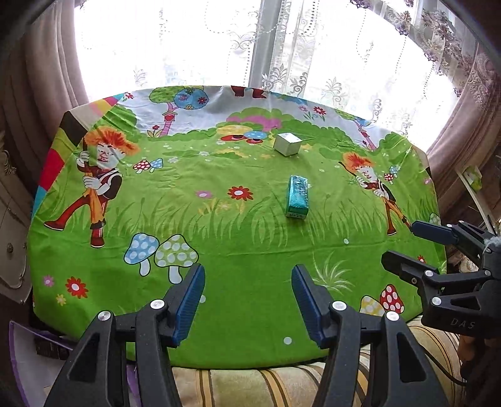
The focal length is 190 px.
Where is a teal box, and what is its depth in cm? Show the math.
Location: (298, 184)
Edge pixels: (287, 196), (308, 197)
Size in pixels = sqrt((308 - 287)^2 + (197 - 196)^2) = 21 px
Physical size ≈ 3.3 cm
Distance from the camera = focal length * physical size / size in pixels = 190 * 3.3 / 21 = 29.9 cm
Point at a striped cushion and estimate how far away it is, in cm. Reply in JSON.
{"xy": [242, 382], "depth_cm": 13.6}
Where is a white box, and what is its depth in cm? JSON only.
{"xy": [287, 144], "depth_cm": 36.9}
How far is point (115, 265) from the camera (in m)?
0.206
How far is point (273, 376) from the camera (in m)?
0.145
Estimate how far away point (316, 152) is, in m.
0.425
